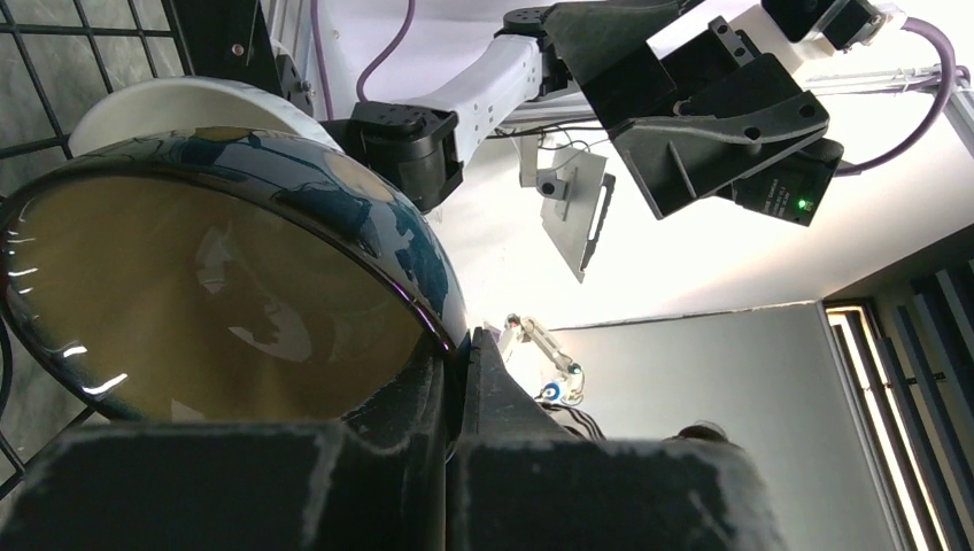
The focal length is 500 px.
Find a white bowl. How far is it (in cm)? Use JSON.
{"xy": [184, 102], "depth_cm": 17.6}
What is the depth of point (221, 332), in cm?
16.5
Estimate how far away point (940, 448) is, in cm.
231.3
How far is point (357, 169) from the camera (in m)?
0.117
